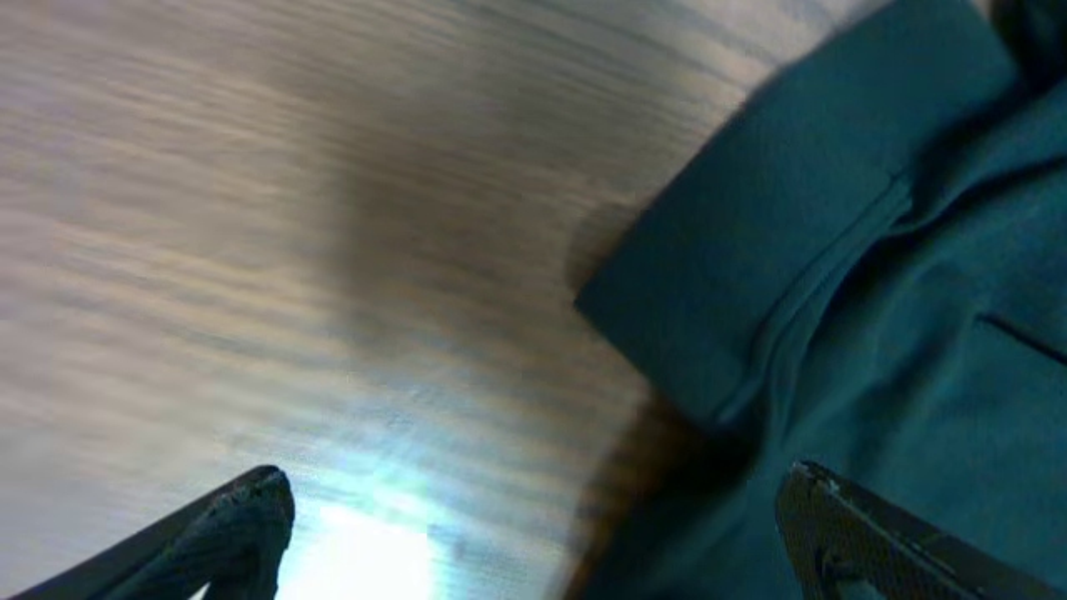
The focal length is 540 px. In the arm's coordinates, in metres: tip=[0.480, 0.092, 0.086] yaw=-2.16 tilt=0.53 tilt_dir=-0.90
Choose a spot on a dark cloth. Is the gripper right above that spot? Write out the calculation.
Dark cloth: pixel (827, 290)
Going straight down, the gripper lands at: (485, 409)
Offset right in the picture ~ 0.123 m
Offset up in the picture ~ 0.044 m
Picture right, in the arm's axes = (cos(yaw), sin(yaw)) = (cos(-2.16), sin(-2.16)) = (-0.556, -0.831)
Picture up, in the arm's axes = (-sin(yaw), cos(yaw)) = (0.831, -0.556)
Move = offset right * picture right + offset up * picture up = 0.123 * (-0.556, -0.831) + 0.044 * (0.831, -0.556) = (-0.032, -0.127) m
Target = tip + move = (0.480, 0.092) + (-0.032, -0.127) = (0.448, -0.035) m
Distance to move = sqrt((-0.032)**2 + (-0.127)**2) = 0.131 m
Lined up (within 0.02 m)? 0.131 >= 0.02, so no
